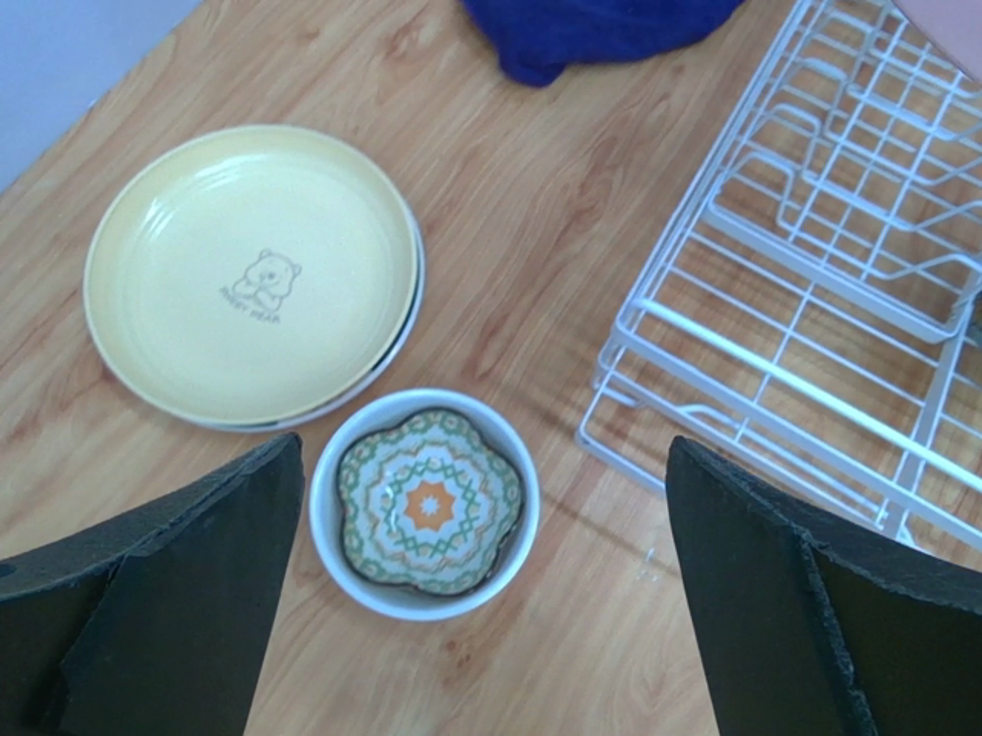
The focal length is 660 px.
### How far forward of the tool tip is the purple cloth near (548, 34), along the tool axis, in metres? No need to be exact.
Still 0.40 m.

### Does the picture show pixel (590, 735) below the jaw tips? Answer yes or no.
Yes.

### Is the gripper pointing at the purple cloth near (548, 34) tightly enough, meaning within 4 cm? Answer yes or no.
No.

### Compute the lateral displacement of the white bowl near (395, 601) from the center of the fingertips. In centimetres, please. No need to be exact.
Approximately 5 cm left.

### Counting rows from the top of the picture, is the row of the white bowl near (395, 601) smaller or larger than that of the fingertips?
The row number is larger for the white bowl near (395, 601).

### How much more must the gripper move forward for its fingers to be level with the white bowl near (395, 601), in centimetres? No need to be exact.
Approximately 4 cm.

